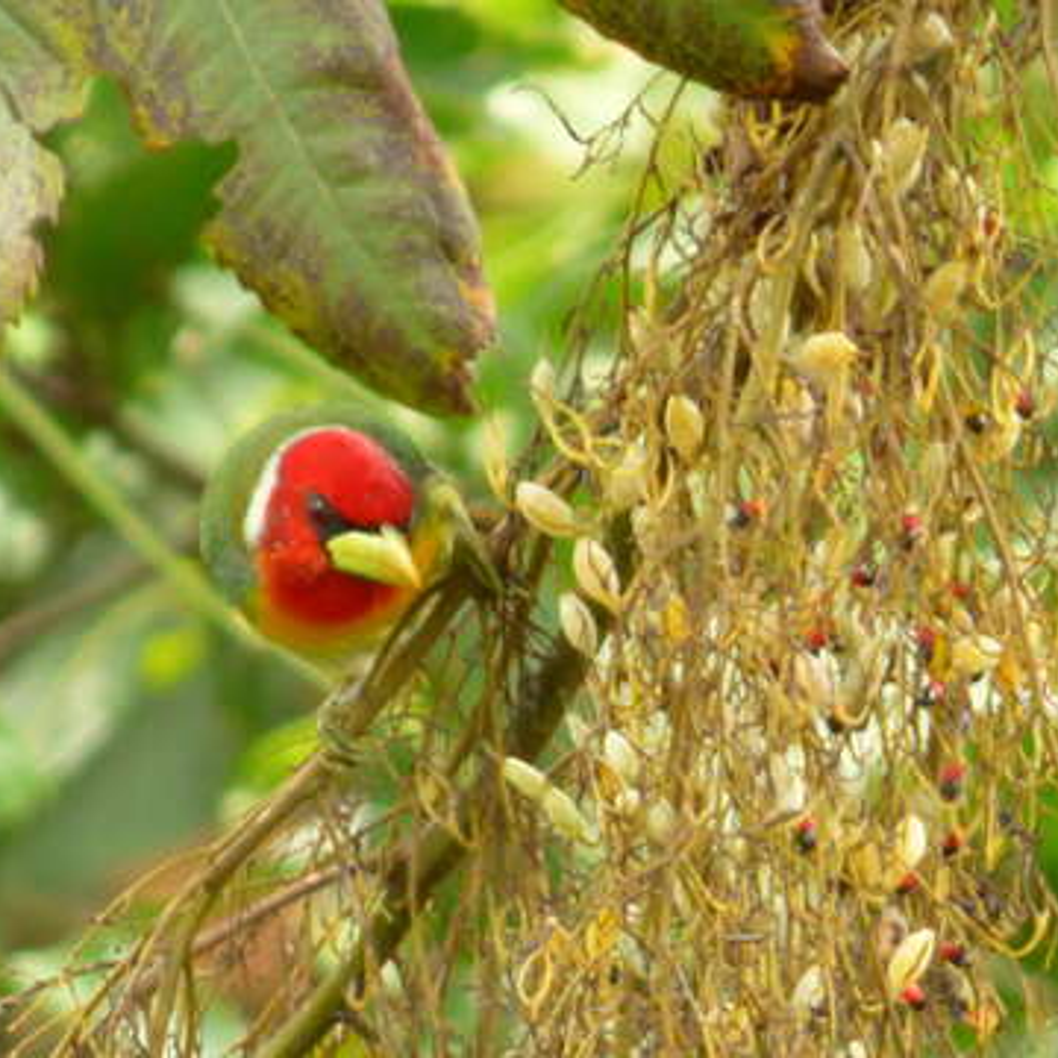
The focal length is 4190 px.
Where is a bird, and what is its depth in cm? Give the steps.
Pixel: (327, 530)
Endpoints: (242, 609), (415, 448)
Span in pixels = √((415 − 242)² + (609 − 448)²) = 236 px
Actual span ≈ 4.0 cm
Distance = focal length × actual span / span in pixels = 4190 × 4.0 / 236 = 71.0 cm
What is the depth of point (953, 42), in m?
0.57
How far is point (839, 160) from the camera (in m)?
0.57
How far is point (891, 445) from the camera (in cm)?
56.5
